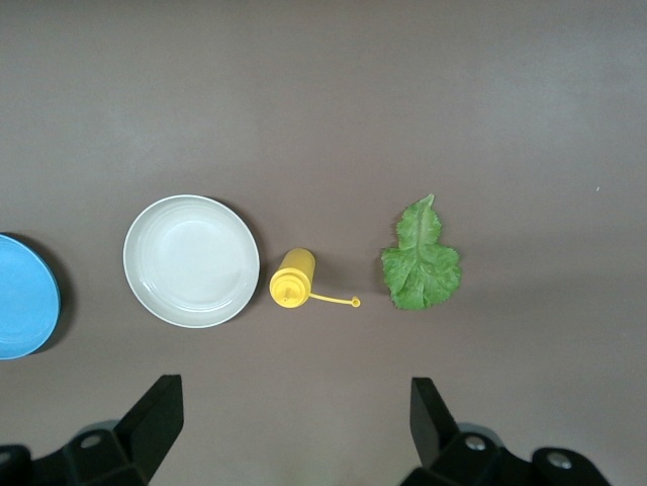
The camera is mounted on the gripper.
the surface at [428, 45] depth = 53.1 centimeters
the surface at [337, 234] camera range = 58.1 centimeters
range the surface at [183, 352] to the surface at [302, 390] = 19.9 centimeters
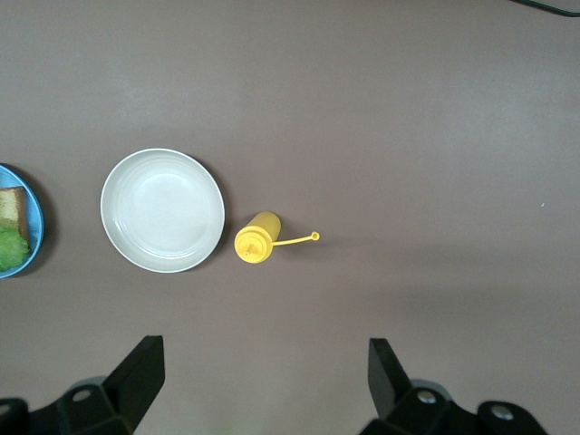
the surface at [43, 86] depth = 54.8 centimeters
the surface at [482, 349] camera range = 59.4 centimeters
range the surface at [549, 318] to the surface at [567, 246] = 12.4 centimeters
